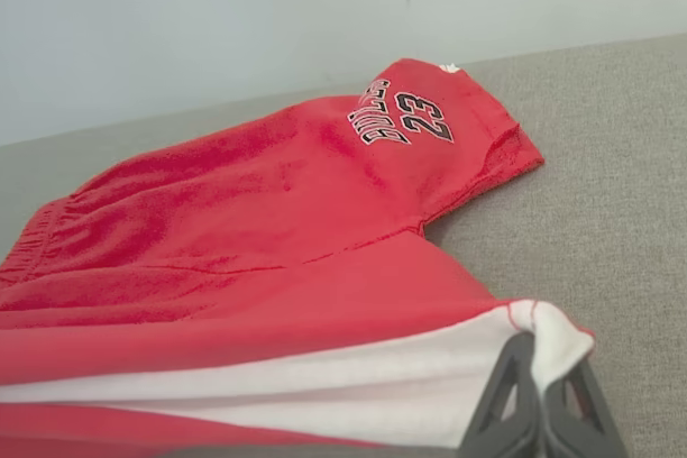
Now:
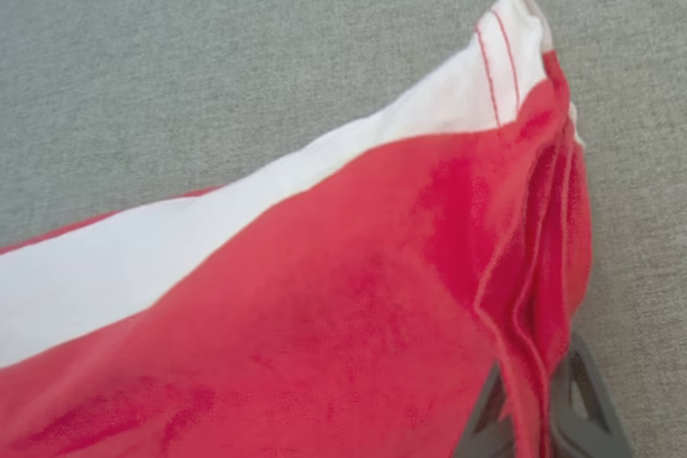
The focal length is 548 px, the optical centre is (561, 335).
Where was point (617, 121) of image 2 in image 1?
out of view
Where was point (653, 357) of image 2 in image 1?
out of view
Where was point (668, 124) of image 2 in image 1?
out of view
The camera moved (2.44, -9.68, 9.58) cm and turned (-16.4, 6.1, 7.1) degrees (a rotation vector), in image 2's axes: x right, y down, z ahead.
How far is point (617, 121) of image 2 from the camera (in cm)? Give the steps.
Match in image 1: out of view, so can't triangulate
Estimated depth ≈ 16.5 cm
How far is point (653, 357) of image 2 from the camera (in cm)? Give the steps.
Match in image 1: out of view, so can't triangulate
Estimated depth ≈ 14.7 cm
